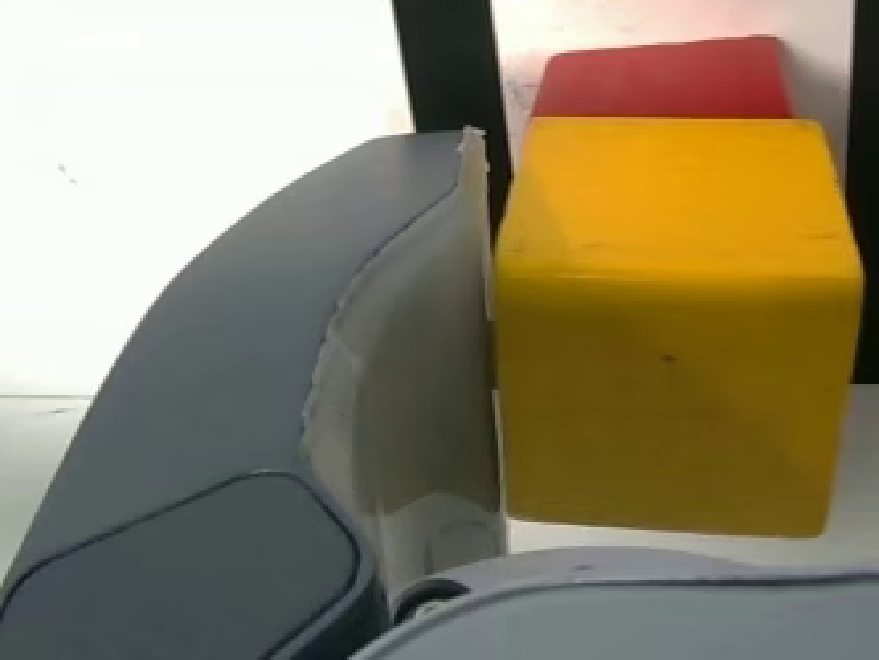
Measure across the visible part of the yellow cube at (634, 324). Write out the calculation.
True size ≈ 4.0 cm
Edge pixels: (495, 323), (855, 328)
Apparent size = √((855 - 495)² + (328 - 323)²) = 360 px
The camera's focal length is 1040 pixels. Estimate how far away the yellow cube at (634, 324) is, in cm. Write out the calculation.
Depth = focal length · true size / apparent size = 1040 · 4.0 / 360 = 11.6 cm
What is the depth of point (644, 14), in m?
0.179
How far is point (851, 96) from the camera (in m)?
0.181
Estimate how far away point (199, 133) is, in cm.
20.7
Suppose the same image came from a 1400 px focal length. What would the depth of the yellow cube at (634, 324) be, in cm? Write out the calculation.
Depth = focal length · true size / apparent size = 1400 · 4.0 / 360 = 15.6 cm
